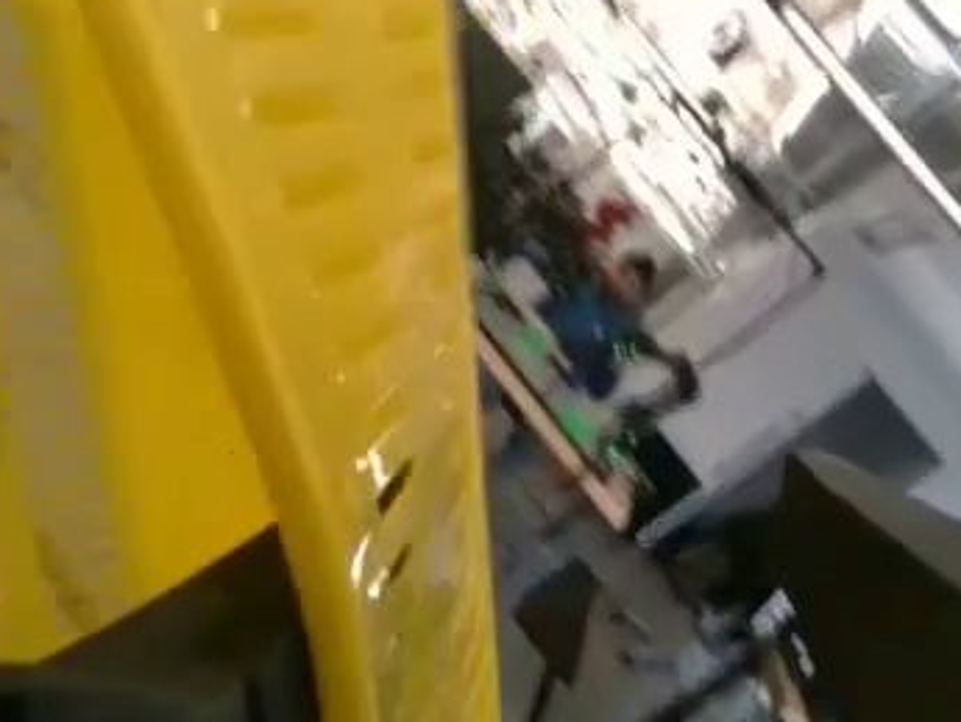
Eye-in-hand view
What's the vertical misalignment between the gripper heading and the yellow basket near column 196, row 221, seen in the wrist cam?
40 mm up

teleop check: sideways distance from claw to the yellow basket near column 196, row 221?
34 mm left

